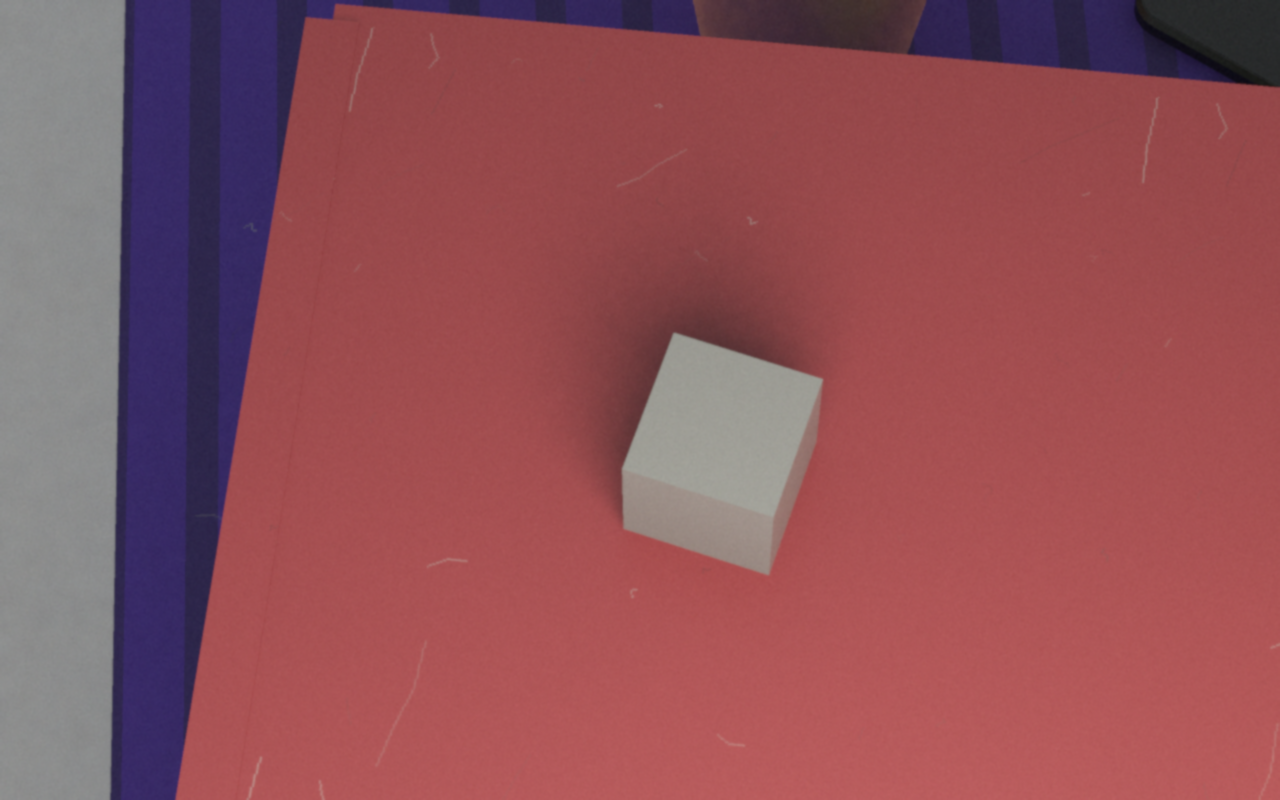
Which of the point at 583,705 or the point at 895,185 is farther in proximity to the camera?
the point at 895,185

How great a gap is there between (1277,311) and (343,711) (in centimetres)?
17.0

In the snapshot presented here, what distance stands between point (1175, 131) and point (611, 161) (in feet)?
0.32

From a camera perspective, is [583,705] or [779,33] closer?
[583,705]

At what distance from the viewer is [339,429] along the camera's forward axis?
574 mm

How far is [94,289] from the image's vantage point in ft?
6.39

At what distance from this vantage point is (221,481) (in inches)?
38.51

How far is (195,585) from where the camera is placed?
3.167 feet

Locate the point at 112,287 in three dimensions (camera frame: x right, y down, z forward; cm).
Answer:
(-29.7, -6.3, 194.7)

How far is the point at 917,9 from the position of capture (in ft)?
3.18

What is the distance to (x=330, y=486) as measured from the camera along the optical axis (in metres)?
0.57

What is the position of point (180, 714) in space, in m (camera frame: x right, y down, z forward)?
(-0.126, 0.086, 0.950)

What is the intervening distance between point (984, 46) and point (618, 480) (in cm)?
49.1

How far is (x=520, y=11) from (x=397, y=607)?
502mm

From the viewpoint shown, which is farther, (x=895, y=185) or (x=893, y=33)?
(x=893, y=33)

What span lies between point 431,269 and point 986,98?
0.331 ft

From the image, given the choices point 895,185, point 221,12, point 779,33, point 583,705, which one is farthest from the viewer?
point 221,12

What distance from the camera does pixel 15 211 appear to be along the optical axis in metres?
1.97

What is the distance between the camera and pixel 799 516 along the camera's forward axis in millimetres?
568

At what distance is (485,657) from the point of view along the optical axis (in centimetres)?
55.8

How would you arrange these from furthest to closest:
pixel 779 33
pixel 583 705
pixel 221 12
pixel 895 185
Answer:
pixel 221 12 > pixel 779 33 > pixel 895 185 > pixel 583 705

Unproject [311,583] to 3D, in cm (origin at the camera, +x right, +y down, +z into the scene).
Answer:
(-5.3, 3.0, 56.3)
